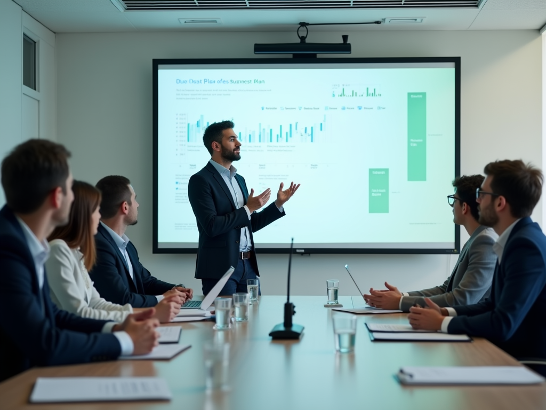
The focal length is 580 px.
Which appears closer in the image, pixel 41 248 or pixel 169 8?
pixel 41 248

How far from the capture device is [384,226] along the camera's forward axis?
5.11m

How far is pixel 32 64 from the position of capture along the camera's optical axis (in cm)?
502

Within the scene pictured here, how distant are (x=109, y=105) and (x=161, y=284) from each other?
2.58m

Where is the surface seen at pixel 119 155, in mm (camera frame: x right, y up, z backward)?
(-1395, 452, -5301)

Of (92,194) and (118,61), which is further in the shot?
(118,61)

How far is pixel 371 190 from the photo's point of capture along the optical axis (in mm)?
5113

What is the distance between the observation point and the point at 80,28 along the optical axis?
5180mm

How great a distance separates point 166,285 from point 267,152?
2.15 metres

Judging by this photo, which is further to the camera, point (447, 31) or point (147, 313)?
point (447, 31)

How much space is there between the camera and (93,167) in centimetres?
531

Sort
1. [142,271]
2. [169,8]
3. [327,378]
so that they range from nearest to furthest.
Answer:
[327,378] < [142,271] < [169,8]

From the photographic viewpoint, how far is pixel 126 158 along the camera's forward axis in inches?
208

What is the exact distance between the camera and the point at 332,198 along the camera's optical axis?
5.13m

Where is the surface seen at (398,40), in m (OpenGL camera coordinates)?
(1.11, 1.46, -5.18)

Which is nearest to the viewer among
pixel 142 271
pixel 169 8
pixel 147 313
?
pixel 147 313

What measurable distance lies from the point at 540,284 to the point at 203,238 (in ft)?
7.46

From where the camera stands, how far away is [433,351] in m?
1.86

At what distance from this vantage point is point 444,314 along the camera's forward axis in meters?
2.29

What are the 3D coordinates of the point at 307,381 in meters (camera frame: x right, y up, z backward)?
(0.09, -0.46, -1.52)

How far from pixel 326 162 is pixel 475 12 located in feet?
5.61

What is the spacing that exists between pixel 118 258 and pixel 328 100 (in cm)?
290

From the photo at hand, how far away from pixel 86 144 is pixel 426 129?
10.0ft
